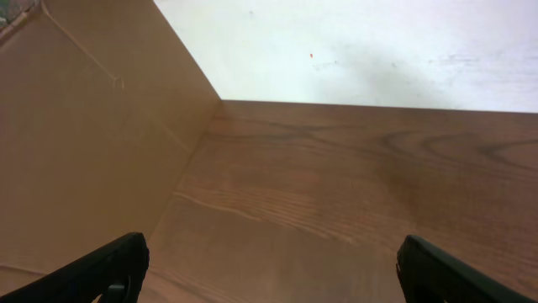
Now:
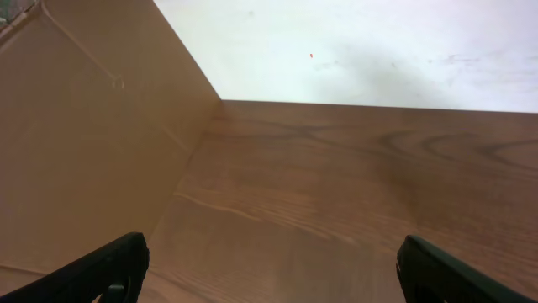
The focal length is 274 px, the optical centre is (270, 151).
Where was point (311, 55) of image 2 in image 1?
[311, 55]
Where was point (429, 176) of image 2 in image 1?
[429, 176]
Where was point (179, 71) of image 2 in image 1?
[179, 71]
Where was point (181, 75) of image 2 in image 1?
[181, 75]
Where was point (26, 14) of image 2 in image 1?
[26, 14]
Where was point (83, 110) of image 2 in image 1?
[83, 110]
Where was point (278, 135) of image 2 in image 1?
[278, 135]
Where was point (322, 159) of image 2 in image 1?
[322, 159]
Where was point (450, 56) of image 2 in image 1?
[450, 56]
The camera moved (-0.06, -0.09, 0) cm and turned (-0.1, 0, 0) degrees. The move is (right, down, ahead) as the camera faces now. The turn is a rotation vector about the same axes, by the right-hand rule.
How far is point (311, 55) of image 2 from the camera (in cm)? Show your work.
Match in image 1: (311, 55)
Lens distortion: small
With the camera's turn undone = (311, 55) rotated by (0.1, 0, 0) degrees = (311, 54)
Parallax in y = 54 − 55 = -1 px, too small to triangulate
Depth by eye ≈ 63.7 cm
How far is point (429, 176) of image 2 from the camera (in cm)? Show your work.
Match in image 1: (429, 176)
Lens distortion: small
With the camera's turn undone = (429, 176) rotated by (0.1, 0, 0) degrees = (429, 176)
Parallax in x = 429 − 429 = 0 px, too small to triangulate
Depth by eye ≈ 56.5 cm
